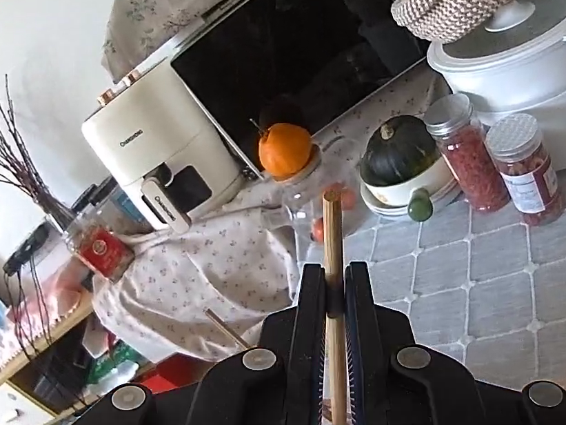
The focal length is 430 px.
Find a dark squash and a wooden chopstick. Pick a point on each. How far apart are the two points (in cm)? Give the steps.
Dark squash: pixel (401, 150), depth ≈ 55.2 cm
Wooden chopstick: pixel (332, 200), depth ≈ 12.6 cm
Gap across the image ≈ 9.1 cm
Depth gap = 55.2 − 12.6 = 42.6 cm
Distance = √(gap across the image² + depth gap²) = √(9.1² + 42.6²) = 43.6 cm
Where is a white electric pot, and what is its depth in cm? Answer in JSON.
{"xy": [542, 56], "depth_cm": 37.7}
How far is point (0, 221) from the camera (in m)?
0.943
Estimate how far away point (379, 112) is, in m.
0.724
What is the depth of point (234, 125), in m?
0.658
